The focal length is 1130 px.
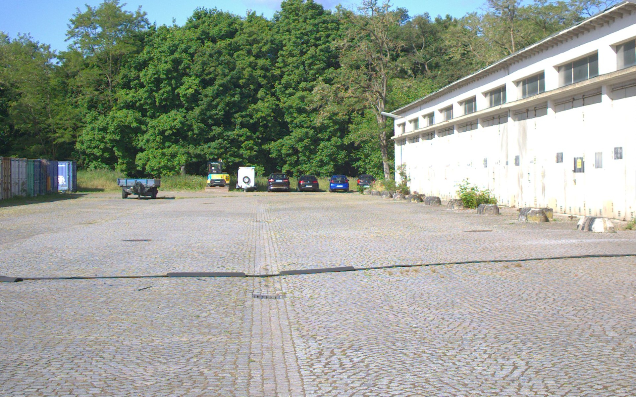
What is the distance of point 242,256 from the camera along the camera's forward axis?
21311 millimetres

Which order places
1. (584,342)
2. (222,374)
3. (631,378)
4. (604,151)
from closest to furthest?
(631,378) < (222,374) < (584,342) < (604,151)

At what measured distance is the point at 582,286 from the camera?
47.2 ft

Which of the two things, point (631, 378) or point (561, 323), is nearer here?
point (631, 378)

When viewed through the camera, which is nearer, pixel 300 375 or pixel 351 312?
pixel 300 375

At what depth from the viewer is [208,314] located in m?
12.6

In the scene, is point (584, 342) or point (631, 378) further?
point (584, 342)

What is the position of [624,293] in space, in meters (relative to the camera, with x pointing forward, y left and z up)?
(13.36, -3.63, -1.17)

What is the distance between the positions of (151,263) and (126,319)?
7.23 metres

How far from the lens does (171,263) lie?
1942 centimetres

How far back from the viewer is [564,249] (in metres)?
20.2

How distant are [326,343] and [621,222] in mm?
20664

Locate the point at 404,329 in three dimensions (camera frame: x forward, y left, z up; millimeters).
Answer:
(11242, -877, -1328)

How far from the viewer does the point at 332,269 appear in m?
18.0

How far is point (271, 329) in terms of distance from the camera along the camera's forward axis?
11.7 metres

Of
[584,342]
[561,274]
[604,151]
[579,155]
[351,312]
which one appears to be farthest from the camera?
[579,155]

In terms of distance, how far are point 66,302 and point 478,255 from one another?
27.5 ft

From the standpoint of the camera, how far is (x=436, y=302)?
1334cm

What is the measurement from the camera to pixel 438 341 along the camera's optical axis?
407 inches

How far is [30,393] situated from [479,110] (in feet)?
142

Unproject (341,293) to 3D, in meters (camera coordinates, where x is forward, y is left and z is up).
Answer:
(14.89, -0.34, -1.30)

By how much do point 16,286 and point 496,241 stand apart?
34.8ft

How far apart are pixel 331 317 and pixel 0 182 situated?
169ft
